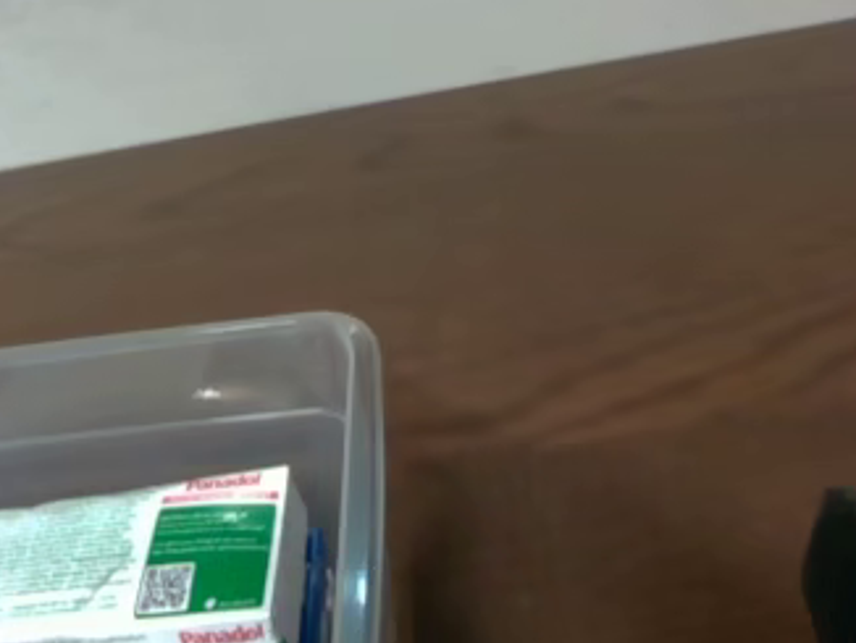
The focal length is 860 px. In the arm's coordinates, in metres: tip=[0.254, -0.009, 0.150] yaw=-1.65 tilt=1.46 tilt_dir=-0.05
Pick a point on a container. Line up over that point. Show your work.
Container: at (108, 413)
Going straight down, the gripper lands: below the picture
Gap right in the picture ≈ -0.107 m
Gap up in the picture ≈ 0.137 m
Picture right, in the arm's axes = (cos(yaw), sin(yaw)) = (cos(-1.65), sin(-1.65)) = (-0.079, -0.997)
Picture up, in the arm's axes = (-sin(yaw), cos(yaw)) = (0.997, -0.079)
Move = gap right * picture right + gap up * picture up = -0.107 * (-0.079, -0.997) + 0.137 * (0.997, -0.079) = (0.145, 0.096) m
Target = tip + move = (0.254, -0.009) + (0.145, 0.096) = (0.399, 0.087) m
Distance to move = sqrt(0.145^2 + 0.096^2) = 0.174 m
Lined up to begin with (within 0.02 m)? 0.174 >= 0.02, so no
